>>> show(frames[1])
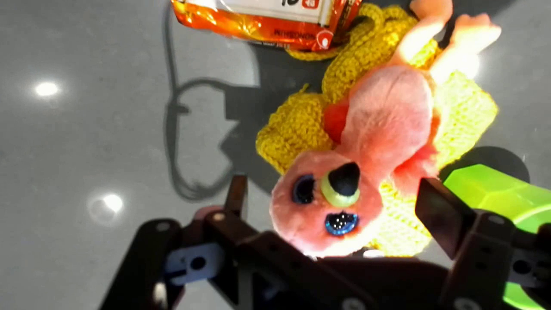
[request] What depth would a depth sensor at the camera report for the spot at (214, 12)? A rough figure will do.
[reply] Approximately 26 cm
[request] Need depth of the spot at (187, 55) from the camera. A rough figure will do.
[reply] Approximately 31 cm
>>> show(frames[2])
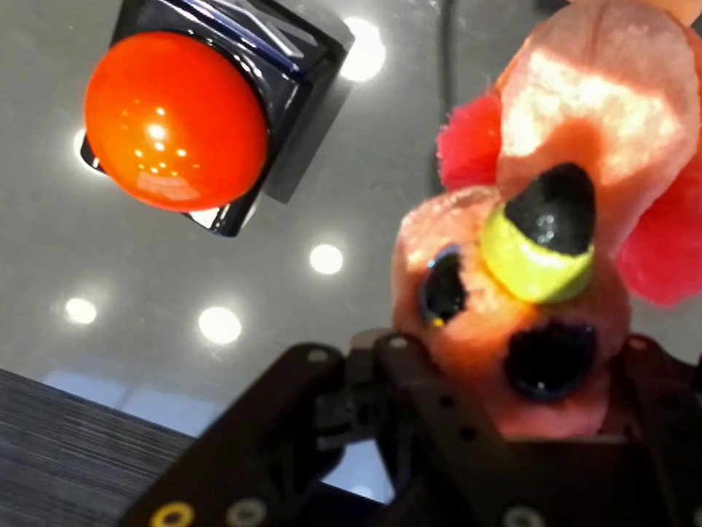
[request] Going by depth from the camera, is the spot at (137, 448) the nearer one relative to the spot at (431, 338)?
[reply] No
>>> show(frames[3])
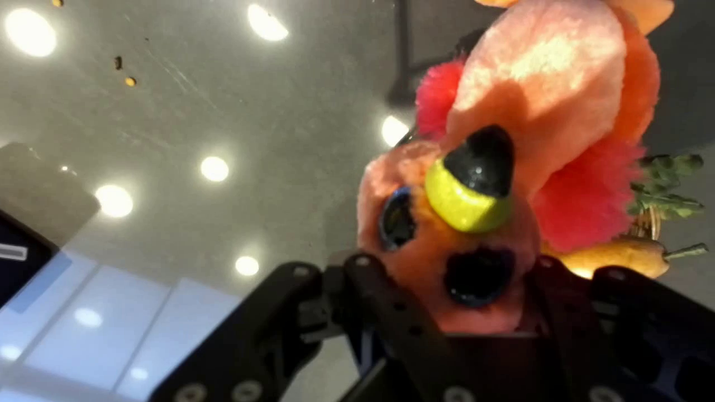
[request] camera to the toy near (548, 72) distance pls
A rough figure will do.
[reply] Approximately 13 cm
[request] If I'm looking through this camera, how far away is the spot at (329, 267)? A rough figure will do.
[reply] Approximately 13 cm
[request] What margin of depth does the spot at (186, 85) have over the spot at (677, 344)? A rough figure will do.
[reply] Approximately 17 cm
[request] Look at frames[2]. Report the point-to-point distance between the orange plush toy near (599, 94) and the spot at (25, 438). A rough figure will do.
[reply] Approximately 205 cm
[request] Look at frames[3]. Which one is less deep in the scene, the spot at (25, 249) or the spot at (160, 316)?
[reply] The spot at (25, 249)
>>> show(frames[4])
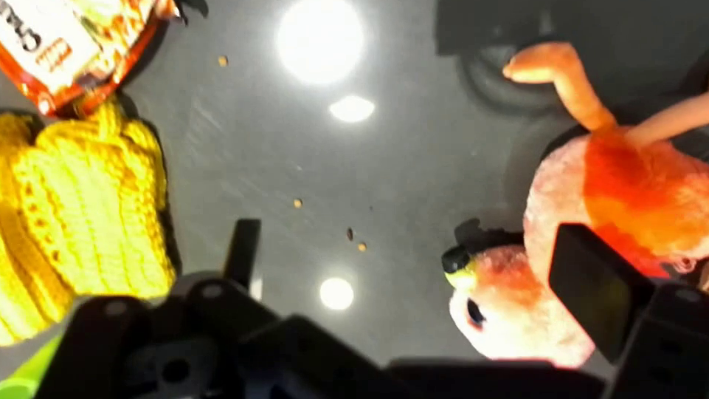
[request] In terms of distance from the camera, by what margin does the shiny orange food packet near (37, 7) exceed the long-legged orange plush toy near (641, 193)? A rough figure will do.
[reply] Approximately 5 cm
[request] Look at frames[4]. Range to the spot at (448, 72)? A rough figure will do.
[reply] Approximately 34 cm
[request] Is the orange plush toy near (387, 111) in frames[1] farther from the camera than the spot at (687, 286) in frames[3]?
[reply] No
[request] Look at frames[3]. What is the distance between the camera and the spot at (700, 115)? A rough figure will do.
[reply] Approximately 26 cm
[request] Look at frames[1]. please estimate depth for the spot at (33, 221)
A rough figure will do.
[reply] Approximately 39 cm
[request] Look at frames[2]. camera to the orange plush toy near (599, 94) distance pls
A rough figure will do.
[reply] Approximately 12 cm
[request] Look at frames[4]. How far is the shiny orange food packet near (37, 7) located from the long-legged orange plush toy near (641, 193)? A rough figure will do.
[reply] Approximately 36 cm
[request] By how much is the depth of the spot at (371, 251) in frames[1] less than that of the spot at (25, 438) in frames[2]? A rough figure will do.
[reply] 146 cm
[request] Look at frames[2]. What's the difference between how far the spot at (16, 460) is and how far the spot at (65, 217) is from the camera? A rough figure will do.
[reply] Approximately 140 cm
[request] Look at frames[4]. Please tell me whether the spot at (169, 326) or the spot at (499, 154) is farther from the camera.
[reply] The spot at (499, 154)
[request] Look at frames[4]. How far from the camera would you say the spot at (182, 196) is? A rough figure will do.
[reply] Approximately 41 cm
